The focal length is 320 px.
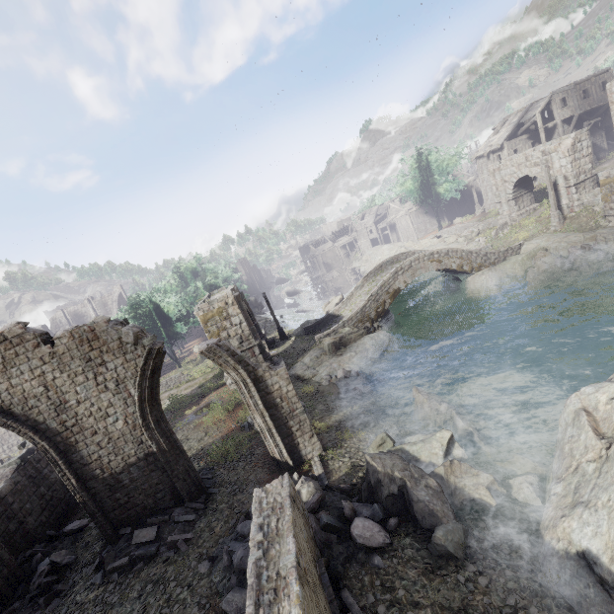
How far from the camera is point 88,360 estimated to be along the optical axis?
9.39 metres

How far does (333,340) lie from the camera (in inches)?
894

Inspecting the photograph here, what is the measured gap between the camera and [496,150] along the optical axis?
39241mm

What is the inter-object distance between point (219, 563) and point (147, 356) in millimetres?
5960

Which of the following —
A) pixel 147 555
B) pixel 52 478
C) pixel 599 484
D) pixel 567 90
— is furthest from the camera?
pixel 567 90

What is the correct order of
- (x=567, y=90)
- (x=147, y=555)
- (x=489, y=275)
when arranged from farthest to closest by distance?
(x=567, y=90) → (x=489, y=275) → (x=147, y=555)

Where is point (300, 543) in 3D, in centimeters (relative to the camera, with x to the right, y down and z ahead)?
(-12, 439, 581)

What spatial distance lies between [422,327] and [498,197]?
19.0m

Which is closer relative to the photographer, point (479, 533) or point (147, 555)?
point (479, 533)

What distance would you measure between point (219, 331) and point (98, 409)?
11007 mm

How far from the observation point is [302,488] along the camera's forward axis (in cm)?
929

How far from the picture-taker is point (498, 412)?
12.9 m

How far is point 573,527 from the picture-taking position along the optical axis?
6601 mm

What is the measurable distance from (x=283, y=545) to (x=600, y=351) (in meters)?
16.3

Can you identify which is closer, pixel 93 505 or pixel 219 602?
pixel 219 602

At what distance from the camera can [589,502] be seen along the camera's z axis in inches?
262

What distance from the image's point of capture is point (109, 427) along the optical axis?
976cm

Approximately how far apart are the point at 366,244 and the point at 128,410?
67222 millimetres

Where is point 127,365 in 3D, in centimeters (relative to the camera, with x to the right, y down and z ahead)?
(-551, 182, 969)

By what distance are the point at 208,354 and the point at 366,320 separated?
1667 centimetres

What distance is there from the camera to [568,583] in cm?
608

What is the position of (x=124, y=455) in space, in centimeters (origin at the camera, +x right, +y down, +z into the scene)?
(-579, 474, 999)

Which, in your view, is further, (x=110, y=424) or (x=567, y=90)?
(x=567, y=90)
